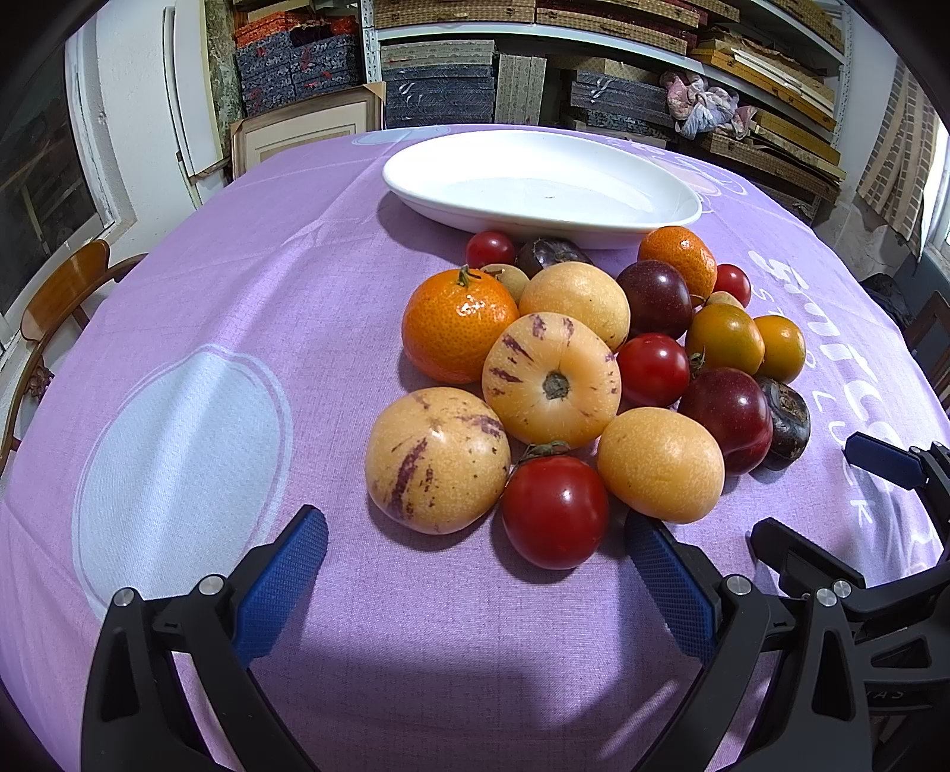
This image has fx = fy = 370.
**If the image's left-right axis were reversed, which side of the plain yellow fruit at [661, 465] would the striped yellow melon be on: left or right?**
right

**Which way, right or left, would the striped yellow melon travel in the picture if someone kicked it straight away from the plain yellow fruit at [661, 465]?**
left

